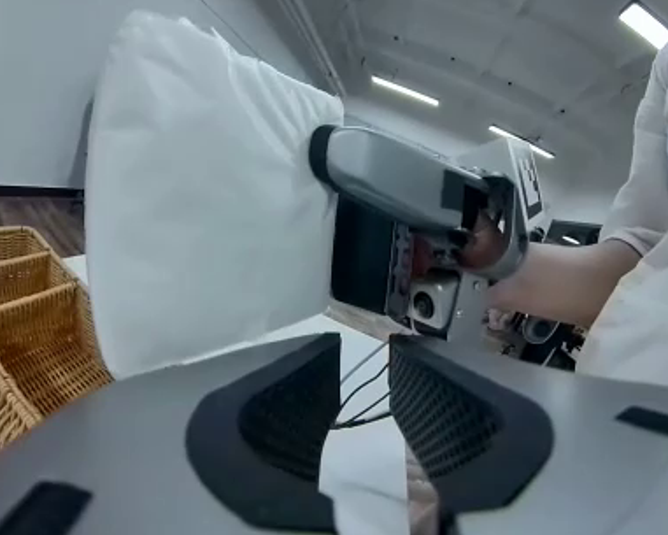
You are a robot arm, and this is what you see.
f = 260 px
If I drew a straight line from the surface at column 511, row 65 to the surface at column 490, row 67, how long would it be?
1.2ft.

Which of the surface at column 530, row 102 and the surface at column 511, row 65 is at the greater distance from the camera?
The surface at column 530, row 102.

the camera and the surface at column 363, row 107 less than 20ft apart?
Yes.

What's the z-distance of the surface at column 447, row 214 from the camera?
0.4ft.

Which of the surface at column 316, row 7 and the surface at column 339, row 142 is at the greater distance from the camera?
The surface at column 316, row 7.

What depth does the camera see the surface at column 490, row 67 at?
9.7ft.

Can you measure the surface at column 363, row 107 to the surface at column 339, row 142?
18.7ft.

